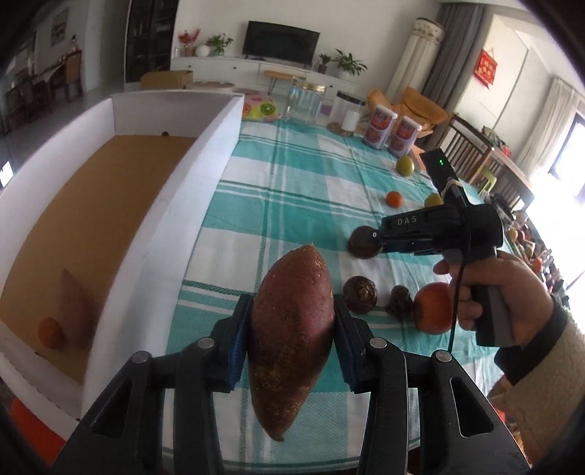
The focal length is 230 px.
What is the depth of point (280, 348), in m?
0.08
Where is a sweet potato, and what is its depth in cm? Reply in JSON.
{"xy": [291, 325], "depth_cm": 8.5}
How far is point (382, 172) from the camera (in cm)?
48.6
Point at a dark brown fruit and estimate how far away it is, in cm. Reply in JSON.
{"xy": [360, 246], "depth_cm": 28.8}
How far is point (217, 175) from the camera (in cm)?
30.6
